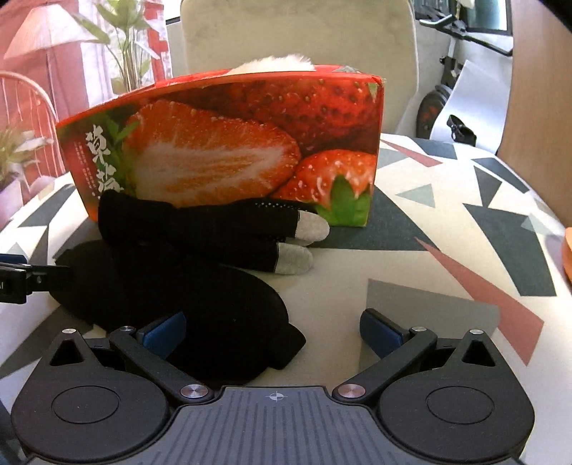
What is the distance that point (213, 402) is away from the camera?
0.177 feet

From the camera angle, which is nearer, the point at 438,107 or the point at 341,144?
the point at 341,144

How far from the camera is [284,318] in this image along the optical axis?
14.6 centimetres

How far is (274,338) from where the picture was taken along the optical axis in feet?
0.43

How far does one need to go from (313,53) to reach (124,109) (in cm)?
33.4

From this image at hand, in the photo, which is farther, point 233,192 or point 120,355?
point 233,192

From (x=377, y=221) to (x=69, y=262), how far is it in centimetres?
29.5

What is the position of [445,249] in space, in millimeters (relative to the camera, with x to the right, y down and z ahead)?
(147, 0, 193)

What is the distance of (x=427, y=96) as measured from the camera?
115.4cm

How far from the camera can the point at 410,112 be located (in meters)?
1.37

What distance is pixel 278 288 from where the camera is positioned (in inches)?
7.05

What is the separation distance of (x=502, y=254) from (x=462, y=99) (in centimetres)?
111.8

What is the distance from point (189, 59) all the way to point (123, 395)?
56.0 cm

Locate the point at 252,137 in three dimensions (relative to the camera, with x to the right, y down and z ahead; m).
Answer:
(-0.015, -0.081, 0.181)

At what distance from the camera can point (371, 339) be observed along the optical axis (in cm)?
11.7

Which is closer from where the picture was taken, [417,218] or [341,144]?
[341,144]

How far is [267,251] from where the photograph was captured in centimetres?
18.1
